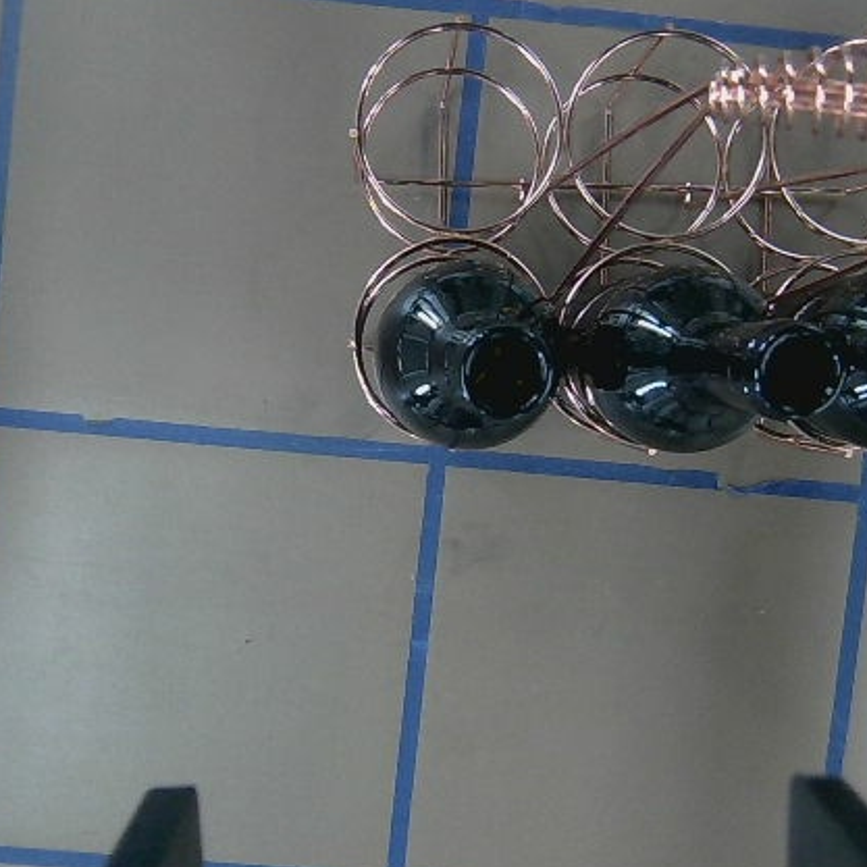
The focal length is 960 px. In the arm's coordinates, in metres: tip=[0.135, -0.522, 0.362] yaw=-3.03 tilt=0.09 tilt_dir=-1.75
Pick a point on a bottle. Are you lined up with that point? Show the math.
Bottle: at (676, 354)
Spot straight below the gripper: (424, 553)
Error right in the picture ~ 0.083 m
Error up in the picture ~ 0.088 m
Picture right, in the arm's axes = (cos(yaw), sin(yaw)) = (cos(-3.03), sin(-3.03)) = (-0.994, -0.111)
Picture up, in the arm's axes = (-sin(yaw), cos(yaw)) = (0.111, -0.994)
Move = error right * picture right + error up * picture up = 0.083 * (-0.994, -0.111) + 0.088 * (0.111, -0.994) = (-0.073, -0.097) m
New position = tip + move = (0.135, -0.522) + (-0.073, -0.097) = (0.062, -0.619) m
Distance to move = sqrt((-0.073)**2 + (-0.097)**2) = 0.121 m
Lined up (within 0.02 m)? 0.121 >= 0.02, so no
